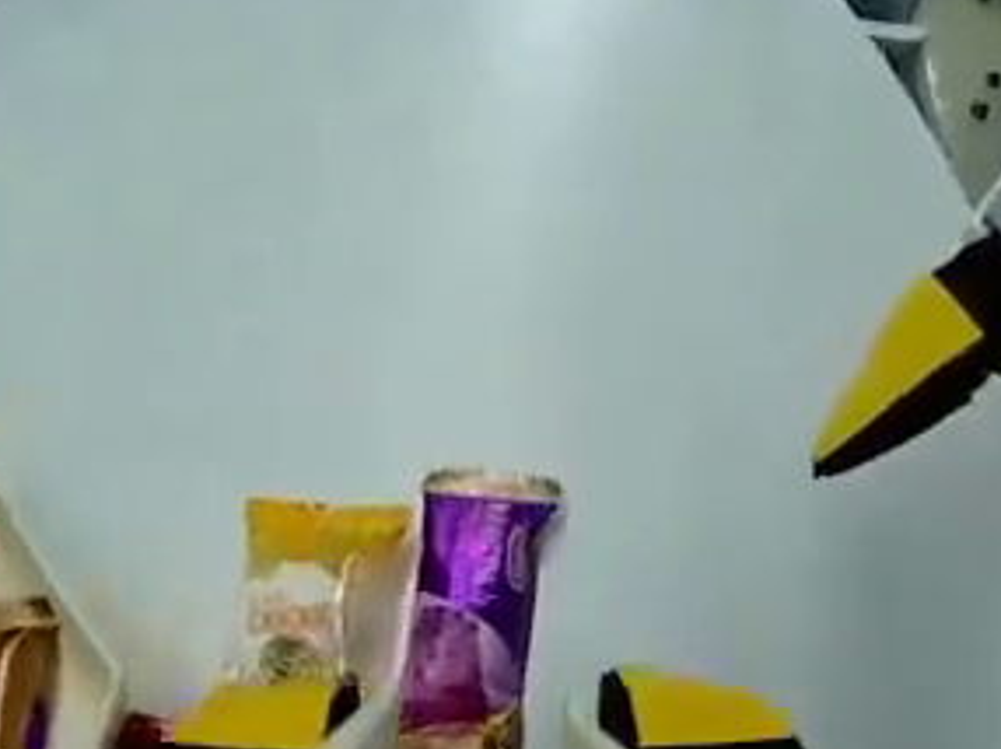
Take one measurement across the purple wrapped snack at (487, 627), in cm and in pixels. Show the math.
Physical span ≈ 3.0 cm
Edge pixels: (410, 615), (531, 635)
Apparent span = √((531 - 410)² + (635 - 615)²) = 123 px
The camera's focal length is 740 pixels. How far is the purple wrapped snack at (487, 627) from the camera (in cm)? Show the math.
Depth = focal length · physical span / apparent span = 740 · 3.0 / 123 = 18.0 cm
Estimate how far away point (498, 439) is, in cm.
22.8
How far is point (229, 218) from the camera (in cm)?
32.3
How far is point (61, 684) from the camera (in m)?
0.169
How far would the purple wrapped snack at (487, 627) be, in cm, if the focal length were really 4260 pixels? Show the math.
Depth = focal length · physical span / apparent span = 4260 · 3.0 / 123 = 103.9 cm
